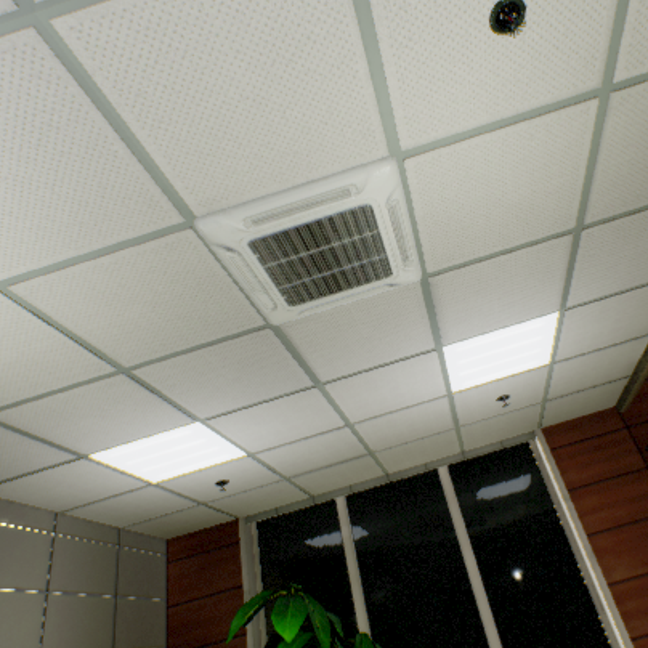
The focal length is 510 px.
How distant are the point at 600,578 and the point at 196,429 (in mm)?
4541

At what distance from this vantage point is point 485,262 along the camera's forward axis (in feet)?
10.3

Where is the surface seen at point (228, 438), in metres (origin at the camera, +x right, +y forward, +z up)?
(-0.82, 4.74, -1.00)

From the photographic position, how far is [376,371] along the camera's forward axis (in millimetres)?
4123

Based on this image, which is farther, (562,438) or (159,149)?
(562,438)

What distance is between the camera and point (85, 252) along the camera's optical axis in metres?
2.55

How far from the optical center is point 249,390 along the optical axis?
401cm

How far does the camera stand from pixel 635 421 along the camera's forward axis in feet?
19.7

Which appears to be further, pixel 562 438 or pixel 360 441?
pixel 562 438

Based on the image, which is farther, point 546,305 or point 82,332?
point 546,305

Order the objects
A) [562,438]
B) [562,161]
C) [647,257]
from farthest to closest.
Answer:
[562,438] → [647,257] → [562,161]

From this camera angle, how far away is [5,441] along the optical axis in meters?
4.00

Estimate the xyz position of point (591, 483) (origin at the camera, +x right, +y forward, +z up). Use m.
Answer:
(3.17, 5.84, -1.88)

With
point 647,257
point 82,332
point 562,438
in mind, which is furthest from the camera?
point 562,438

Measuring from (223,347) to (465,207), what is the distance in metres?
1.78

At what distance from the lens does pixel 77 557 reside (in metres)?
5.54

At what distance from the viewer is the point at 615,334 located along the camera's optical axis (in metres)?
4.37

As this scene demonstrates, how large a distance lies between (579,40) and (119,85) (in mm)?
1797

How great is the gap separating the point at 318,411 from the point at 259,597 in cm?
217

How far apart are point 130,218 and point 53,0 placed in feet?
3.05

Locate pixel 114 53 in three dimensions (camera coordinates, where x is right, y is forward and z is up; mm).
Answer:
(-698, 1784, 920)

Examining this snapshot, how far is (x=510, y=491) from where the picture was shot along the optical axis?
6.24m

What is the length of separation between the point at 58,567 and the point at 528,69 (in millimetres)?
5725
